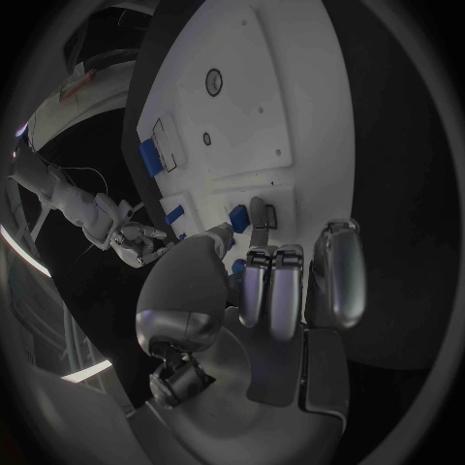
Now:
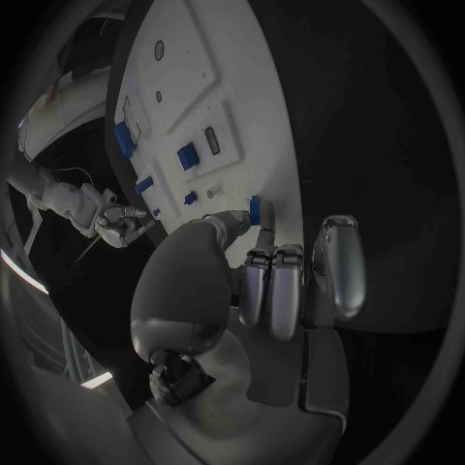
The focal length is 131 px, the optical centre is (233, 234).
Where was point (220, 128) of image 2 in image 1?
[282, 212]
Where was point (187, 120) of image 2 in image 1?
[240, 179]
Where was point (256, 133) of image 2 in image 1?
[315, 227]
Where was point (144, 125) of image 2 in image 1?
[180, 157]
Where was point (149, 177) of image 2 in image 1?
[180, 207]
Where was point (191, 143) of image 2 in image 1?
[244, 207]
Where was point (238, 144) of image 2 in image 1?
[296, 230]
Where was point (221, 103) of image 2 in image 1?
[290, 191]
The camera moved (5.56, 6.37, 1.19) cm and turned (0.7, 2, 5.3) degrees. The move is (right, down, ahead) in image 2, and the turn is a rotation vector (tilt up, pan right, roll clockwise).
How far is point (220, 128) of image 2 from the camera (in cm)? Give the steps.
In image 1: (282, 212)
Lens distortion: too large to triangulate
Estimated depth ≈ 11.3 cm
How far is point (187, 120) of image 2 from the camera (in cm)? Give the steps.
In image 1: (240, 179)
Lens distortion: too large to triangulate
Estimated depth ≈ 13.4 cm
